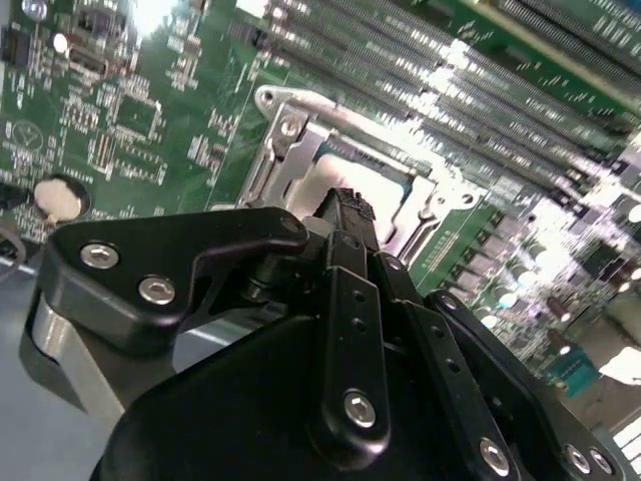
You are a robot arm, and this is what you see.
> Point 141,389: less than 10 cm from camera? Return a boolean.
true
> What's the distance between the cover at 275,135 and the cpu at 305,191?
2.6 cm
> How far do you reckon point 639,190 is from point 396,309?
13.8 cm
